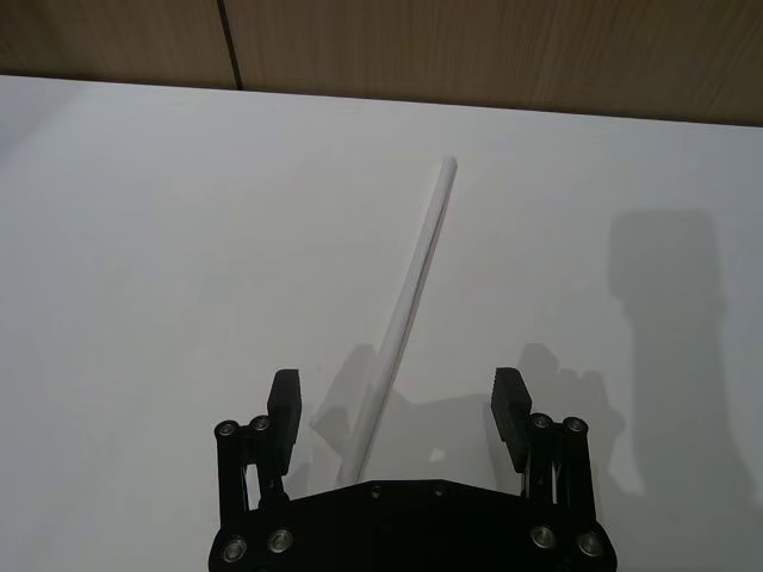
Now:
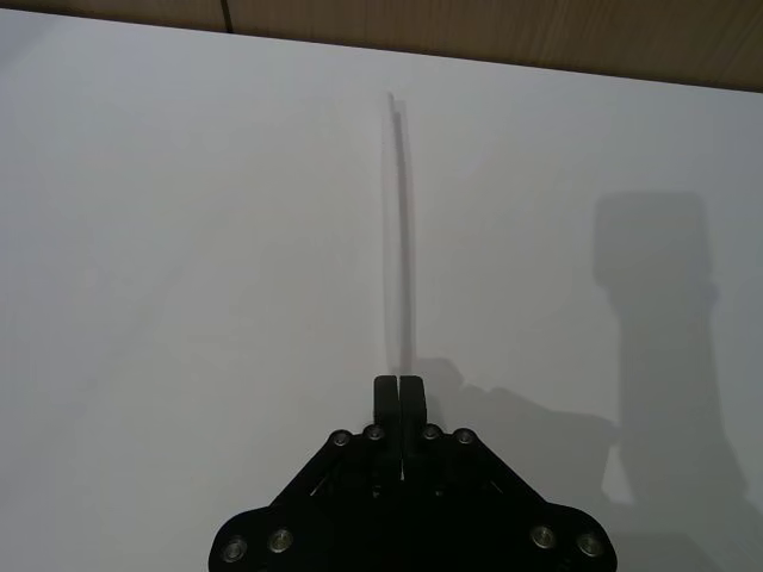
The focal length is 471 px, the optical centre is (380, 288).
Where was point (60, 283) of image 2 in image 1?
[86, 337]
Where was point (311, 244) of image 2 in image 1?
[321, 291]
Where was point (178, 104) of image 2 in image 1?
[192, 160]
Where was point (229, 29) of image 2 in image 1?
[239, 86]
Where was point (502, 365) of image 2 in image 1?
hidden
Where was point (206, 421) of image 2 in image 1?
hidden
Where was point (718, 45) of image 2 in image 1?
[703, 82]
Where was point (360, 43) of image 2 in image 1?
[362, 93]
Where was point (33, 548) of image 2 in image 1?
out of view
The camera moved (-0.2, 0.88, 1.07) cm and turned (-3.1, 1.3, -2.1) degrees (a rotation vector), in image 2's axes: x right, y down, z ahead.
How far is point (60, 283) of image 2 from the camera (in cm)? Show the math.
In image 1: (86, 337)
Lens distortion: small
Corrected for the turn = (86, 337) rotated by (3.1, -1.3, 2.1) degrees = (71, 301)
Shift in y = 301 - 283 = 18 px
Pixels from centre = 301 - 288 = 13 px
Depth = (focal length × move down - pixels from centre × move ahead) / shift = (471 × 0.88 - 13 × 1.07) / 18 = (414.48 - 13.91) / 18 = 400.57 / 18 = 22.3 cm
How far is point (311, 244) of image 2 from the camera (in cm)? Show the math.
In image 1: (321, 291)
Lens distortion: small
Corrected for the turn = (321, 291) rotated by (3.1, -1.3, 2.1) degrees = (310, 263)
Shift in y = 263 - 244 = 19 px
Pixels from centre = 263 - 288 = -25 px
Depth = (focal length × move down - pixels from centre × move ahead) / shift = (471 × 0.88 - (-25) × 1.07) / 19 = (414.48 - (-26.75)) / 19 = 441.23 / 19 = 23.2 cm
